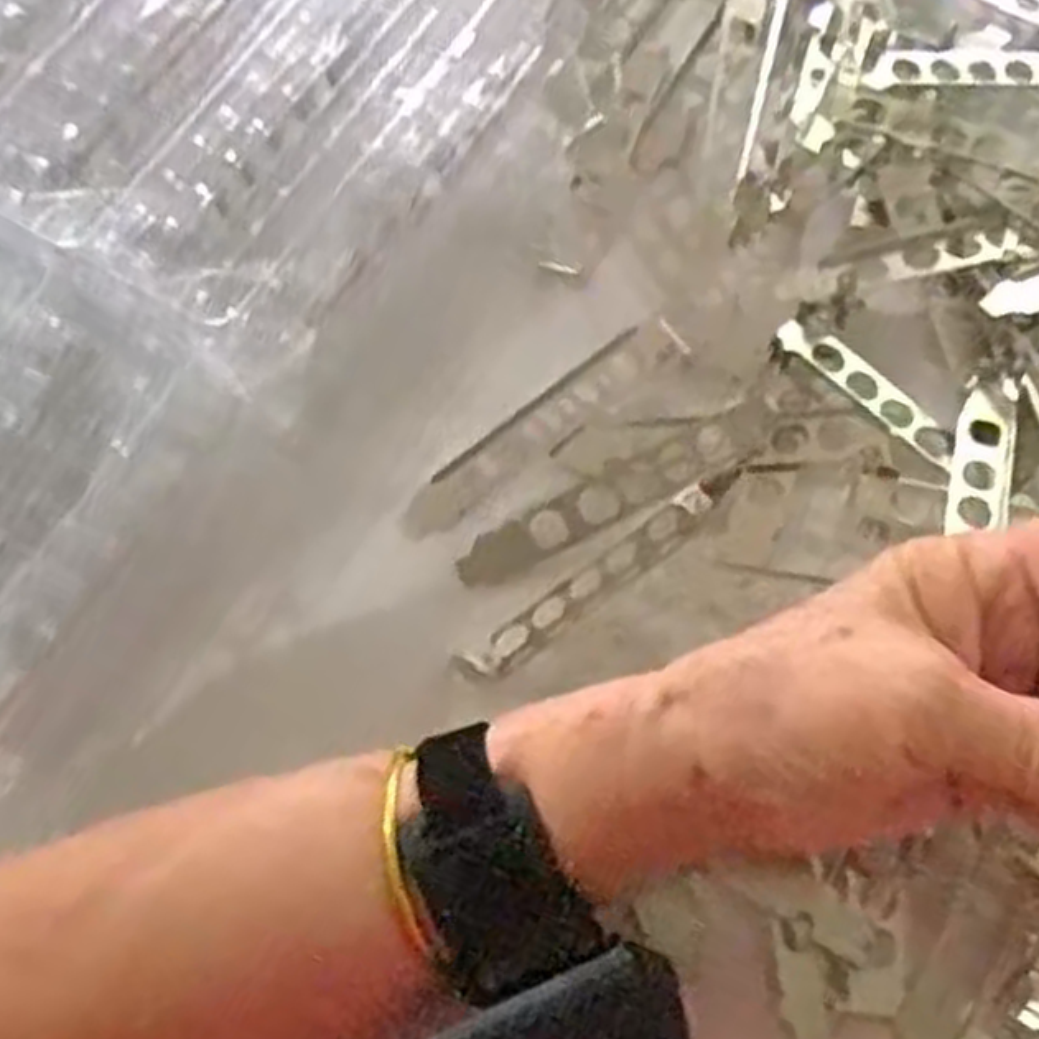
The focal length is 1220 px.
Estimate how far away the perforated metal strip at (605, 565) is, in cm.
41.2
